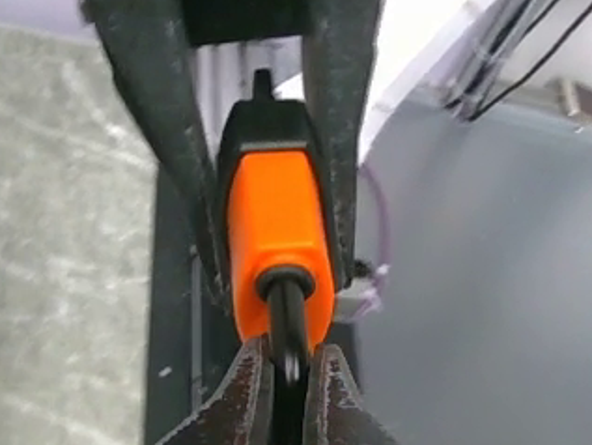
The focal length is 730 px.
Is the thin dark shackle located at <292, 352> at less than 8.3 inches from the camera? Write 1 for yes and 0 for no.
1
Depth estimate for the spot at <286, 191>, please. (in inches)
Around 5.7 inches.
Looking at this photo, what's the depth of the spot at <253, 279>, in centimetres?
Estimated at 14.0 centimetres.
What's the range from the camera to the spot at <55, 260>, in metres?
Approximately 0.545 metres.
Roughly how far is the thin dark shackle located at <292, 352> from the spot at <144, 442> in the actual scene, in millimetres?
Somewhere around 383 millimetres.
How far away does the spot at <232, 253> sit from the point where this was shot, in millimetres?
It's roughly 149 millimetres from the lens.
